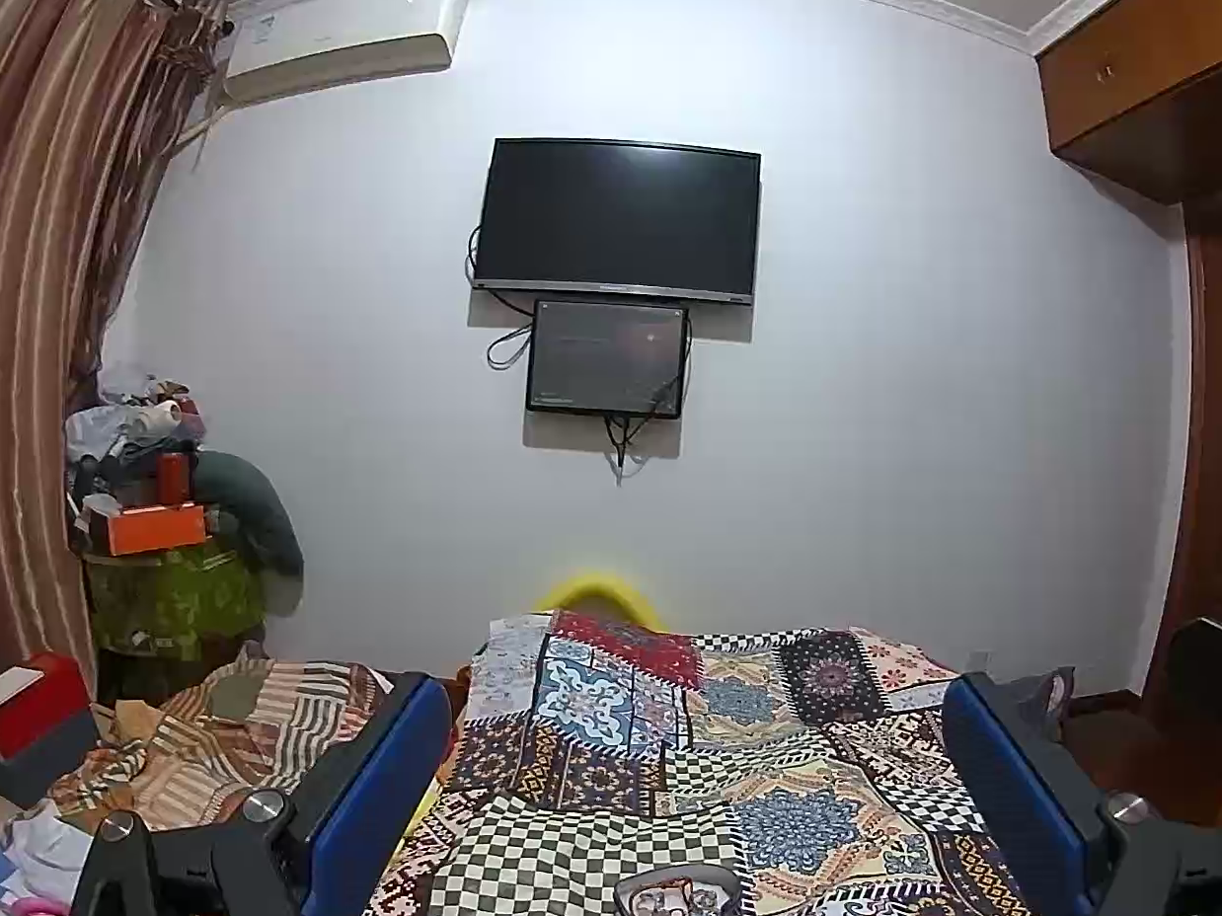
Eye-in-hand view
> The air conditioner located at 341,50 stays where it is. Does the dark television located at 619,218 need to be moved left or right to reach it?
left
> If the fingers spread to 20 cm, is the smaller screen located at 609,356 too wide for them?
yes
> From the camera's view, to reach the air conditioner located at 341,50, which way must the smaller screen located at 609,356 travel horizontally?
left
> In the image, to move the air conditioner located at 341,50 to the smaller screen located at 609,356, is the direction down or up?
down
